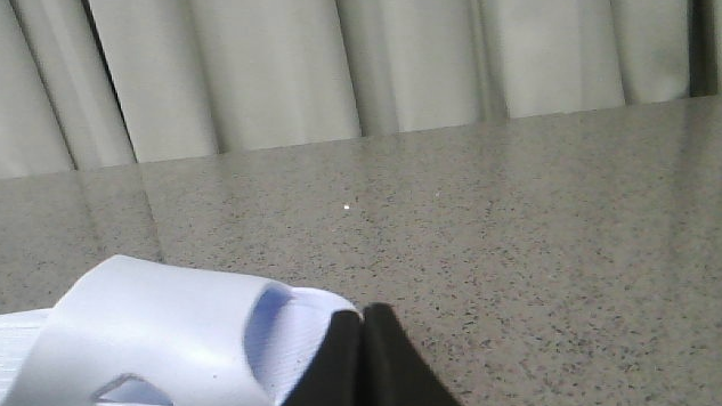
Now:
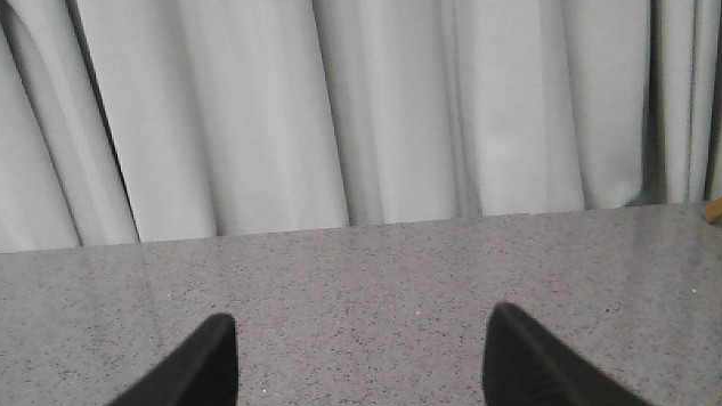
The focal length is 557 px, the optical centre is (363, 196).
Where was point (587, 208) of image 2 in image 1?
[628, 103]
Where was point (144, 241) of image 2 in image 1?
[141, 161]
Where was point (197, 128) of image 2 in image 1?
[193, 33]
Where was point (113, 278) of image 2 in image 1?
[105, 191]
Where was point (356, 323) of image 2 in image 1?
[366, 208]
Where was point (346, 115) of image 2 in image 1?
[353, 12]
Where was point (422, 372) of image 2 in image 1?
[442, 241]
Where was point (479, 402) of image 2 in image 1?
[510, 261]
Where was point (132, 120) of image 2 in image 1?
[122, 22]
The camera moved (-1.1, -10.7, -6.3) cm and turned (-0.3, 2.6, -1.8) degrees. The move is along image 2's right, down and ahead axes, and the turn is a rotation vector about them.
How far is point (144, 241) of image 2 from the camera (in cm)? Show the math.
Same point in image 1: (141, 161)
Lens distortion: small
With the camera's turn undone = (141, 161) rotated by (0.3, -2.6, 1.8) degrees = (112, 150)
Disparity in y = 150 - 241 = -91 px
Pixels from centre = 150 - 196 = -46 px
Depth = (focal length * move down - pixels from centre * move ahead) / disparity = (557 * (-10.7) - (-46) * (-6.3)) / (-91) = (-5959.9 - 289.8) / (-91) = -6249.7 / (-91) = 68.7 cm
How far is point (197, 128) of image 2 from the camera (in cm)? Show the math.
Same point in image 1: (193, 33)
Lens distortion: small
With the camera's turn undone = (193, 33) rotated by (0.3, -2.6, 1.8) degrees = (170, 22)
Disparity in y = 22 - 128 = -106 px
Pixels from centre = 22 - 196 = -174 px
Depth = (focal length * move down - pixels from centre * move ahead) / disparity = (557 * (-10.7) - (-174) * (-6.3)) / (-106) = (-5959.9 - 1096.2) / (-106) = -7056.1 / (-106) = 66.6 cm
